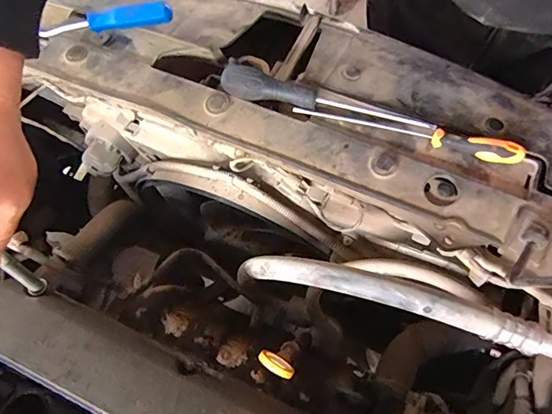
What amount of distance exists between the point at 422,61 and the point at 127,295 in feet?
1.403

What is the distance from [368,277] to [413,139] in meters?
0.162

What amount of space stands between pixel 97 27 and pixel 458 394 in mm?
806

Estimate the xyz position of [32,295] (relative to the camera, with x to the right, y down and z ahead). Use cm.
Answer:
(-23.1, 8.4, 42.4)

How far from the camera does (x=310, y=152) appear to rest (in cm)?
44.8

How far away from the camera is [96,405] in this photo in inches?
14.10

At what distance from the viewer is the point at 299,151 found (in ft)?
1.477

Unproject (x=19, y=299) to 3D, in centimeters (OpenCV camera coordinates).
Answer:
(-24.2, 8.7, 42.0)

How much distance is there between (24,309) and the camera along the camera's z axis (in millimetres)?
413

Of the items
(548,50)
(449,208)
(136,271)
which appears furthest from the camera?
(136,271)

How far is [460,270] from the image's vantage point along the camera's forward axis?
1.712 ft

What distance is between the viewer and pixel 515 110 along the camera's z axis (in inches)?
17.91

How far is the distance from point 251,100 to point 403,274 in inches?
9.96

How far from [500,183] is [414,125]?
101mm

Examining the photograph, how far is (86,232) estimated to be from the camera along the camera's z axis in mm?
614

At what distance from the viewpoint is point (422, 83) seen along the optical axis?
475 mm

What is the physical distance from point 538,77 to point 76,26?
594mm

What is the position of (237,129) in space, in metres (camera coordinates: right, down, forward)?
(-0.041, -0.083, 0.468)

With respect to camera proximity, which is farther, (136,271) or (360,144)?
(136,271)

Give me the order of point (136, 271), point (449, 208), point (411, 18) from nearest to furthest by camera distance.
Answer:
point (449, 208) < point (411, 18) < point (136, 271)

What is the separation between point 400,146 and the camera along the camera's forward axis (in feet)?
1.462

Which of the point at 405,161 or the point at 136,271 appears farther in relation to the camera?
the point at 136,271

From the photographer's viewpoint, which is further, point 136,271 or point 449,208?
point 136,271
